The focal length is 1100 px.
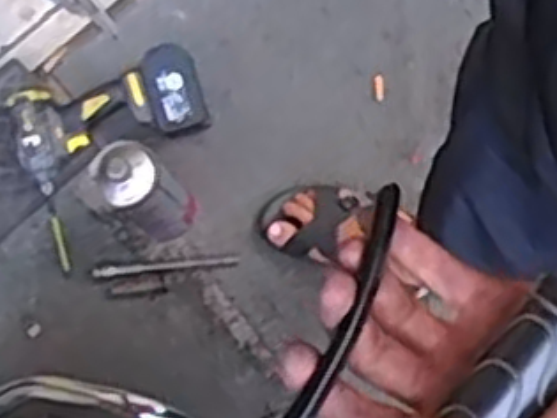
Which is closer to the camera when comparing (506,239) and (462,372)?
(462,372)

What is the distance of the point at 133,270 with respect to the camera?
1554mm

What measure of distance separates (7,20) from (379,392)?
123.3 cm

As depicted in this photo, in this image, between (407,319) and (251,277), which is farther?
(251,277)

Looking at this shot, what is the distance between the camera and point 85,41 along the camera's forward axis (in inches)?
64.68

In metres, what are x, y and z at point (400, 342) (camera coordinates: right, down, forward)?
(0.053, 0.058, 0.485)

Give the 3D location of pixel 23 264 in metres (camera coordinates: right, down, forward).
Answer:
(-0.350, 0.075, 1.582)

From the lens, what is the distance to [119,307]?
5.051 ft

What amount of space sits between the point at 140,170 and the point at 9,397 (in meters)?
0.486

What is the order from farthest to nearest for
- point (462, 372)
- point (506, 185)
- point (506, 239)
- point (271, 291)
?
point (271, 291) → point (506, 239) → point (506, 185) → point (462, 372)

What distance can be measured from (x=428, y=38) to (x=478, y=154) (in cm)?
76.6

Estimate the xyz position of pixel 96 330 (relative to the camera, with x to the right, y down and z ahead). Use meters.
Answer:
(-0.243, 0.161, 1.534)

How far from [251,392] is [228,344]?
0.231 feet

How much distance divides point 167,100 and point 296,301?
1.069 feet

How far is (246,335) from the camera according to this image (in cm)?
150.2

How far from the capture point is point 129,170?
1379mm

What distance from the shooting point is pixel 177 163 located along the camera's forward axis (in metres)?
1.565

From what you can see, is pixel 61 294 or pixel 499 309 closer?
pixel 499 309

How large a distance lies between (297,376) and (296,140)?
110.5 centimetres

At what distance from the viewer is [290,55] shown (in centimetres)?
159.0

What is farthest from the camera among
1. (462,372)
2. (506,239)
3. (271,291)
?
(271,291)

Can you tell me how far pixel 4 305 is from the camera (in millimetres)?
1571

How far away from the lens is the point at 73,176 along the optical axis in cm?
158.8
